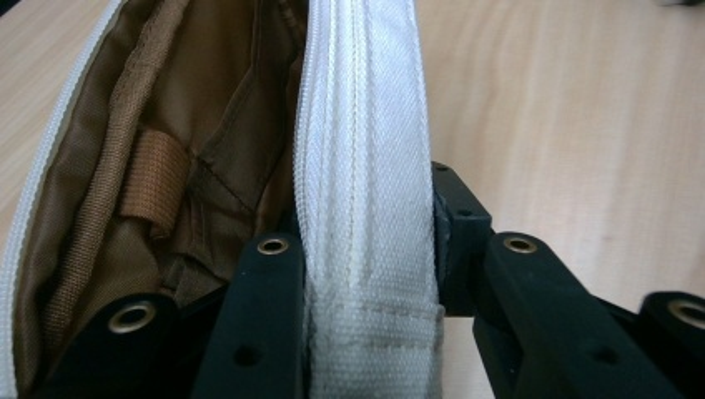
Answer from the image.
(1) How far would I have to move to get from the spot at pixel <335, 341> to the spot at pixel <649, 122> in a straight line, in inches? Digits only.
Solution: 8.3
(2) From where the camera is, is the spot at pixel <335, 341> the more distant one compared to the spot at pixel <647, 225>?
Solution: No.
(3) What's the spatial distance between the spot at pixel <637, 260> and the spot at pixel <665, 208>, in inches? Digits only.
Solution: 1.3
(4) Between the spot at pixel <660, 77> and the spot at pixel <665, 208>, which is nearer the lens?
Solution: spot at pixel <665, 208>
